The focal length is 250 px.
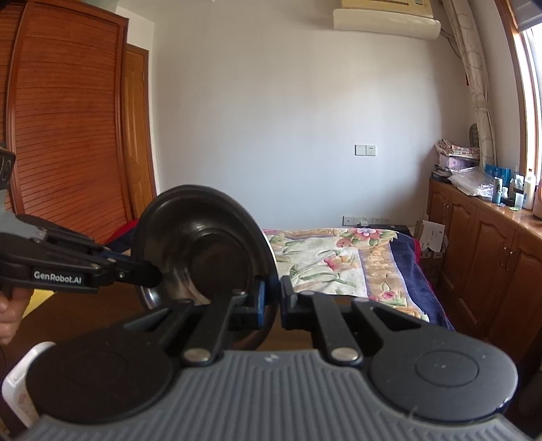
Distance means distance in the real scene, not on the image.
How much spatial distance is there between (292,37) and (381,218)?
1.699 m

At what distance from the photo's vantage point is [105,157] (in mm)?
1089

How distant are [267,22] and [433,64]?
1.444 m

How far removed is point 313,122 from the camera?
186.4 cm

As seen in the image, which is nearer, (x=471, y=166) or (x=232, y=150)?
(x=471, y=166)

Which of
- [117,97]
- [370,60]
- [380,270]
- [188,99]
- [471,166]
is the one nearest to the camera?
[380,270]

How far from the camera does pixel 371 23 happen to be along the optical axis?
1364mm

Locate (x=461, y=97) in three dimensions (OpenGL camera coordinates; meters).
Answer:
(1.603, 1.066, -1.484)

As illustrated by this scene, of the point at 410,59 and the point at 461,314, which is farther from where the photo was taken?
the point at 410,59

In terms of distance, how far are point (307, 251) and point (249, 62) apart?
5.358ft

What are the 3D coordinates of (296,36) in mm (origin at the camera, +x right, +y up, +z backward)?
(195, 1527, -1644)

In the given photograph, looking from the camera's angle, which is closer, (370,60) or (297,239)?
(297,239)

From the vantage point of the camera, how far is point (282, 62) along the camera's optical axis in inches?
68.68

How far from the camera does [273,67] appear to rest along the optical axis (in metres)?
1.772

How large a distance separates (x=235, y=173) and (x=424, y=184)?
1.622m

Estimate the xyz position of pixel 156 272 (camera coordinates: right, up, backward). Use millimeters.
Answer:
(-93, -40, -182)

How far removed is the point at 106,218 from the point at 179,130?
126.7 centimetres

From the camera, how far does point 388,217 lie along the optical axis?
1.973 metres

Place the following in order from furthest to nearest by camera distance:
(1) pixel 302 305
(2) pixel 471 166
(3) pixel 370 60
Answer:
(3) pixel 370 60
(2) pixel 471 166
(1) pixel 302 305

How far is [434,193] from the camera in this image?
1.704 metres

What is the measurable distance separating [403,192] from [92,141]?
2.201 metres

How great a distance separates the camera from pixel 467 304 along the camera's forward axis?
1109 mm

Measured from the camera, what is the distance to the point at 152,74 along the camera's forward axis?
195.0 cm
